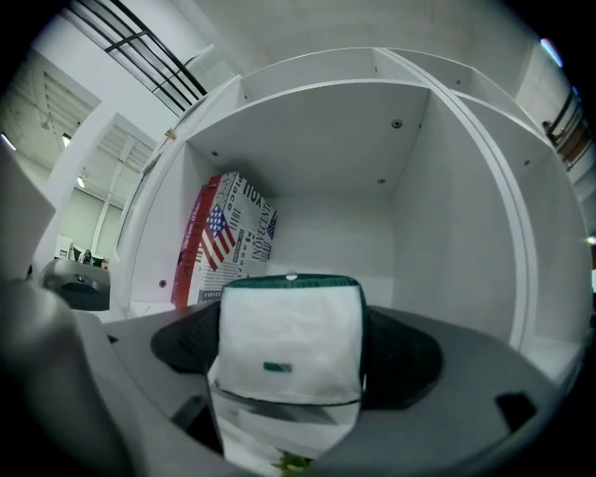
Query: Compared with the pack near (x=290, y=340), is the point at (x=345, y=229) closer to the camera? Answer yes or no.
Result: No
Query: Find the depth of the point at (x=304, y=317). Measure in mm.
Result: Approx. 67 mm
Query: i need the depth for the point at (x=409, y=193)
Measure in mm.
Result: Approx. 188 mm
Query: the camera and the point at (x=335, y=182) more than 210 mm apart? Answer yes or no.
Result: Yes
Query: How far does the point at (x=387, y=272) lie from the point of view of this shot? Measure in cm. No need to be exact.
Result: Approx. 25 cm
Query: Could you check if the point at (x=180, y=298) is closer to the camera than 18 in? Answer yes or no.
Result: Yes
